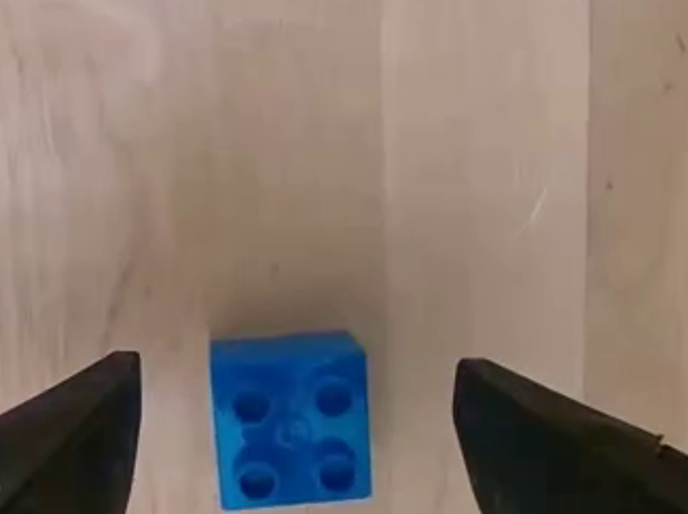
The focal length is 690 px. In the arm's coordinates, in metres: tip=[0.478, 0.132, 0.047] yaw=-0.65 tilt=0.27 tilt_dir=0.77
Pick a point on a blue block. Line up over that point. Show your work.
Blue block: at (291, 381)
Spot straight below the gripper: (296, 363)
Offset right in the image ≈ -0.001 m
Offset up in the image ≈ -0.003 m
Image right, in the arm's axes = (cos(yaw), sin(yaw)) = (cos(-0.65), sin(-0.65)) = (0.796, -0.605)
Image up, in the arm's axes = (-sin(yaw), cos(yaw)) = (0.605, 0.796)
Move = offset right × image right + offset up × image up = -0.001 × (0.796, -0.605) + (-0.003) × (0.605, 0.796) = (-0.003, -0.002) m
New position = tip + move = (0.478, 0.132) + (-0.003, -0.002) = (0.475, 0.130) m
Length of the move = √((-0.003)² + (-0.002)²) = 0.004 m
Lined up before moving (within 0.02 m)? 0.004 < 0.02, so yes
